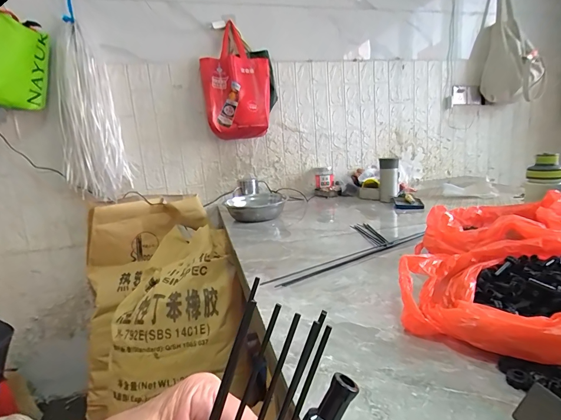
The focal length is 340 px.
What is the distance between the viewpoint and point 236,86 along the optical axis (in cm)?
147.6

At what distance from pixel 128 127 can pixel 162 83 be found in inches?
9.85

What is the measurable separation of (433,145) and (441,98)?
0.292 m

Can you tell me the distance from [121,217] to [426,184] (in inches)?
60.73

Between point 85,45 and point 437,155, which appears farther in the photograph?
point 437,155

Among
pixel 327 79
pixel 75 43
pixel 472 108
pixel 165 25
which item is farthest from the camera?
pixel 472 108

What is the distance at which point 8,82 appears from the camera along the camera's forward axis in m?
1.224

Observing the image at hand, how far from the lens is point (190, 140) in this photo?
1.567 meters

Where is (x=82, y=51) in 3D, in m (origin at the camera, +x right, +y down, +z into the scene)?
(-0.780, -0.630, 1.363)

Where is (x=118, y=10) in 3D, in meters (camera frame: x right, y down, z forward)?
(-0.686, -0.850, 1.455)

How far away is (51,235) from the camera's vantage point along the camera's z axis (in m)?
1.472

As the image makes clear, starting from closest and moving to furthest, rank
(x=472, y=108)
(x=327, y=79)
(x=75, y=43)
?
(x=75, y=43) → (x=327, y=79) → (x=472, y=108)

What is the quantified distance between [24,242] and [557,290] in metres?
1.765

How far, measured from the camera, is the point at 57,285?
1.496 meters

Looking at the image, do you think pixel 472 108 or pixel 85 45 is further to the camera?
pixel 472 108

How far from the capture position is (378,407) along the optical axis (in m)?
0.306

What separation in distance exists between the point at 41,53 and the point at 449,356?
64.72 inches

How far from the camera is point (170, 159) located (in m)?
1.549

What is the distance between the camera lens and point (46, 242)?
4.808 ft

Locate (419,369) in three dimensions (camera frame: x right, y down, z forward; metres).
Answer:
(0.150, 0.171, 0.354)

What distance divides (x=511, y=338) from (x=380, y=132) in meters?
1.632

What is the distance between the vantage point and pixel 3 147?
4.618 feet

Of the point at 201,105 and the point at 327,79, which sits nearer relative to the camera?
the point at 201,105
